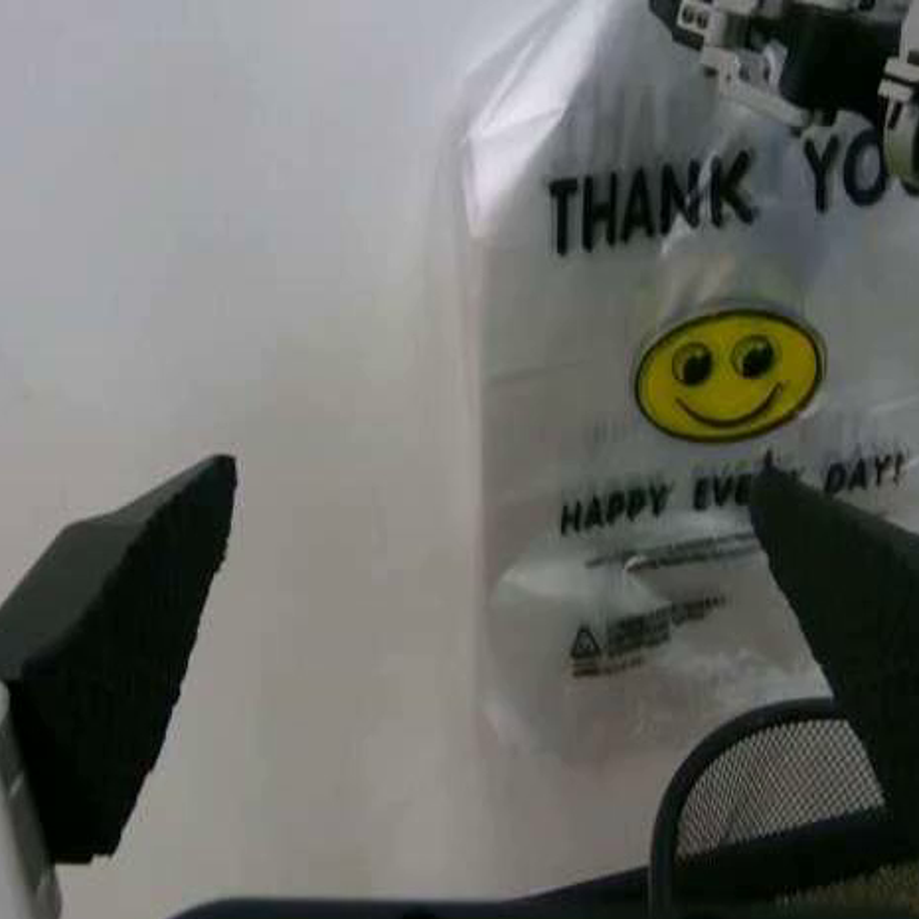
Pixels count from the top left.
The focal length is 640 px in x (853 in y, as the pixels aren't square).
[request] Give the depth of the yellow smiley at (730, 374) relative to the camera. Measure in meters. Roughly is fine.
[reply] 0.38
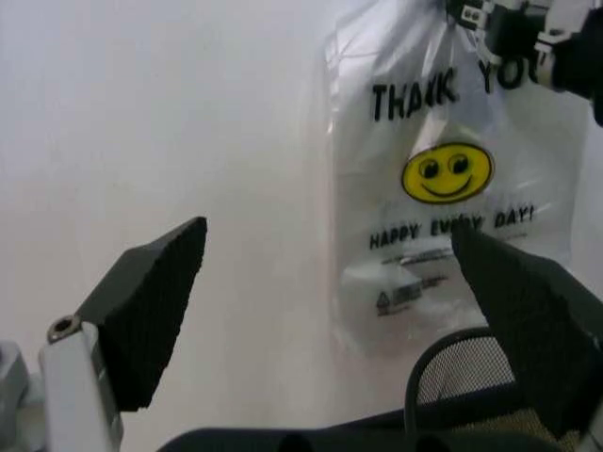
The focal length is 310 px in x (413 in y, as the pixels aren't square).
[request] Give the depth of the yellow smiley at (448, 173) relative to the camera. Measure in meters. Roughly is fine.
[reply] 0.39
